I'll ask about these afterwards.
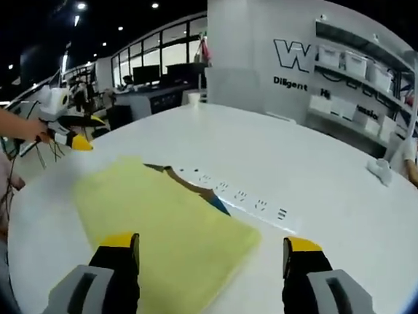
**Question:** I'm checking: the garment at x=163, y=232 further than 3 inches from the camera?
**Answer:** yes

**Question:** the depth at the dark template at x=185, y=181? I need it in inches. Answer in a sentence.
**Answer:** The dark template at x=185, y=181 appears at a camera distance of 12.2 inches.

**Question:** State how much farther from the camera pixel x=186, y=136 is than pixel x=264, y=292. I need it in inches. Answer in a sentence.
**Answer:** The front-to-back separation from pixel x=264, y=292 back to pixel x=186, y=136 is 15.0 inches.

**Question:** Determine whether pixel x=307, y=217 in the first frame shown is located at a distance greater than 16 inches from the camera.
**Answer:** no

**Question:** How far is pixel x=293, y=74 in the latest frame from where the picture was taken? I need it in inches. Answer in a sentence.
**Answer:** The distance between the lens and pixel x=293, y=74 in the latest frame is 69.6 inches.

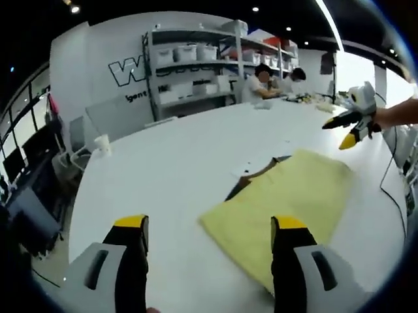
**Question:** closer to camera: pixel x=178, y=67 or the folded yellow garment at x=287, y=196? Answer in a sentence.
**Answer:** Between the folded yellow garment at x=287, y=196 and pixel x=178, y=67, the nearer to the camera turns out to be the folded yellow garment at x=287, y=196.

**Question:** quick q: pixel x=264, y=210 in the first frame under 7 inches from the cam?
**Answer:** no

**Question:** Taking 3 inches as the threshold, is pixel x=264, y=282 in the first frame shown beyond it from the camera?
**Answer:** yes

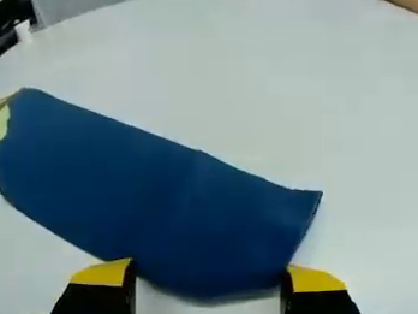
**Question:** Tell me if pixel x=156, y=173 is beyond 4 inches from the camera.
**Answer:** yes

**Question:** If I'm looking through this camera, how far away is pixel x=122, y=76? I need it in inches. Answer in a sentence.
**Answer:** The photo places pixel x=122, y=76 at a depth of 12.1 inches.

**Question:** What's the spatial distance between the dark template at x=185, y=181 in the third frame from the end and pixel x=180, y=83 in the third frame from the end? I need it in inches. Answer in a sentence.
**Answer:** Measured point to point, the dark template at x=185, y=181 in the third frame from the end and pixel x=180, y=83 in the third frame from the end are 93.1 inches apart.

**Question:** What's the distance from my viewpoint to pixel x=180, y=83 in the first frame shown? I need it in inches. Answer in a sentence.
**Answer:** Pixel x=180, y=83 in the first frame shown lies at roughly 89.8 inches from the camera.

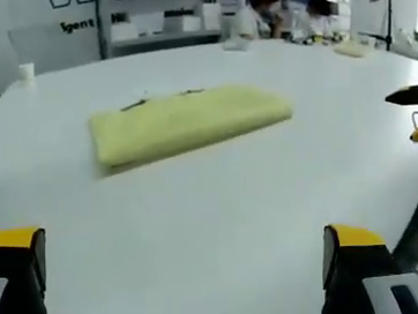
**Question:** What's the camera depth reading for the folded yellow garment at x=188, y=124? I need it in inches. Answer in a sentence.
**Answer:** The folded yellow garment at x=188, y=124 lies at roughly 16.2 inches from the camera.

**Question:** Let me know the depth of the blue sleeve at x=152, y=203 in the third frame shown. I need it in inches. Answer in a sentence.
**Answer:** Looking through the camera, the blue sleeve at x=152, y=203 in the third frame shown is about 6.3 inches away.

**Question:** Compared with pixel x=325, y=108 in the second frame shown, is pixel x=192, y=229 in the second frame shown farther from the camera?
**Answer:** no

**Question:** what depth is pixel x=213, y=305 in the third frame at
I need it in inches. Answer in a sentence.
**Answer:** Along the camera's viewing axis, pixel x=213, y=305 in the third frame is 4.6 inches out.

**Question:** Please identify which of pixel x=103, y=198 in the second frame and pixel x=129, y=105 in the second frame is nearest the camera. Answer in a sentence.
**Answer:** When pixel x=103, y=198 in the second frame and pixel x=129, y=105 in the second frame are compared by distance to the camera, the closer is pixel x=103, y=198 in the second frame.

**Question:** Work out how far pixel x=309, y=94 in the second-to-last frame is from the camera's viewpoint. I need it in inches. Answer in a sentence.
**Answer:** The camera sees pixel x=309, y=94 in the second-to-last frame at a depth of 9.1 inches.

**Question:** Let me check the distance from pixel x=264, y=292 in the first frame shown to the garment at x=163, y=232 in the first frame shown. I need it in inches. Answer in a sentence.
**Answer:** As the crow flies, pixel x=264, y=292 in the first frame shown to the garment at x=163, y=232 in the first frame shown is 6.5 inches.

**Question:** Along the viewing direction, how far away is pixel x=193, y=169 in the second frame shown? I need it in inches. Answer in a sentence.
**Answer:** The photo places pixel x=193, y=169 in the second frame shown at a depth of 13.7 inches.

